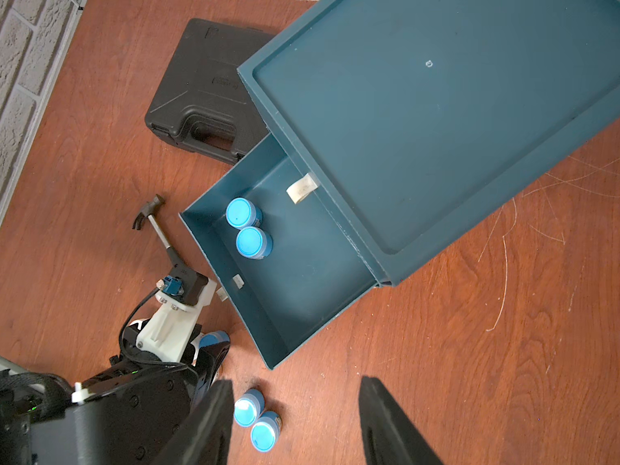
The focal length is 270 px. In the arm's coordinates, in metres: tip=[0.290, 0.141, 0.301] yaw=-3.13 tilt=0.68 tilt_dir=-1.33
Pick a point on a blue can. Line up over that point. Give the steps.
Blue can: pixel (244, 216)
Where the gripper would land: (339, 324)
Error right in the image ≈ -0.105 m
Error up in the image ≈ 0.120 m
Image right, in the arm's axes = (cos(yaw), sin(yaw)) = (cos(-3.13), sin(-3.13)) = (-1.000, -0.012)
Image up, in the arm's axes = (-sin(yaw), cos(yaw)) = (0.012, -1.000)
Move = error right × image right + error up × image up = -0.105 × (-1.000, -0.012) + 0.120 × (0.012, -1.000) = (0.106, -0.119) m
Target = tip + move = (0.290, 0.141) + (0.106, -0.119) = (0.396, 0.022) m
Length of the move = √(0.106² + (-0.119)²) = 0.159 m
Lined up to begin with (within 0.02 m)? 0.159 ≥ 0.02, so no
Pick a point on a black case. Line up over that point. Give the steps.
Black case: pixel (204, 117)
Where the gripper would land: (339, 324)
Error right in the image ≈ -0.188 m
Error up in the image ≈ 0.272 m
Image right, in the arm's axes = (cos(yaw), sin(yaw)) = (cos(-3.13), sin(-3.13)) = (-1.000, -0.012)
Image up, in the arm's axes = (-sin(yaw), cos(yaw)) = (0.012, -1.000)
Move = error right × image right + error up × image up = -0.188 × (-1.000, -0.012) + 0.272 × (0.012, -1.000) = (0.191, -0.270) m
Target = tip + move = (0.290, 0.141) + (0.191, -0.270) = (0.481, -0.129) m
Length of the move = √(0.191² + (-0.270)²) = 0.331 m
Lined up to begin with (within 0.02 m)? 0.331 ≥ 0.02, so no
